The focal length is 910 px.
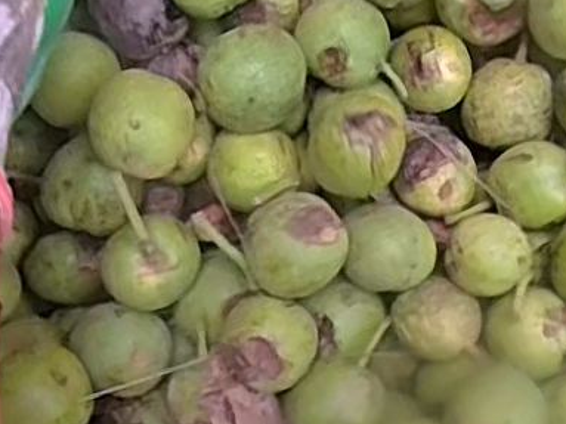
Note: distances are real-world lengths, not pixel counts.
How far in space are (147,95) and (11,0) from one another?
0.095 metres

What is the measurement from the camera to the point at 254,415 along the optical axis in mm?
422

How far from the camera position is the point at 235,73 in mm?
407

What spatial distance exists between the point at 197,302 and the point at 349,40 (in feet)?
0.473

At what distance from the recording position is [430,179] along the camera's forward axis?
0.440 metres

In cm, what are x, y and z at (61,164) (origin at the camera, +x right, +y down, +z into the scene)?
(-10.3, -2.2, 43.0)

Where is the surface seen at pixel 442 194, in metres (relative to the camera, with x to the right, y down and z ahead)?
(0.077, -0.009, 0.440)

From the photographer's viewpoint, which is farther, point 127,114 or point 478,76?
point 478,76

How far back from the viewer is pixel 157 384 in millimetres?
447

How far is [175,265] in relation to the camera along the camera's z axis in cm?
41.8

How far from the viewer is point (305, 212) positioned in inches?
16.12

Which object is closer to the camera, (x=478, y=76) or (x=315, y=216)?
(x=315, y=216)

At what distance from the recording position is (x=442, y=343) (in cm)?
43.0

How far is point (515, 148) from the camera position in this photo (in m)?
0.430

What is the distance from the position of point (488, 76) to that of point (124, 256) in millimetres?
196

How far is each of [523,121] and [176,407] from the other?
215 mm

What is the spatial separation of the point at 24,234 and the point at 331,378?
17.3cm

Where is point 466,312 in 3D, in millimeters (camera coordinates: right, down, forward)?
(87, 48, 430)

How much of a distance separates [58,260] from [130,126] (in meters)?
0.099

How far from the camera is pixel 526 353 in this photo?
42.0 centimetres

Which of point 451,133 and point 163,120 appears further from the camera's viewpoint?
point 451,133
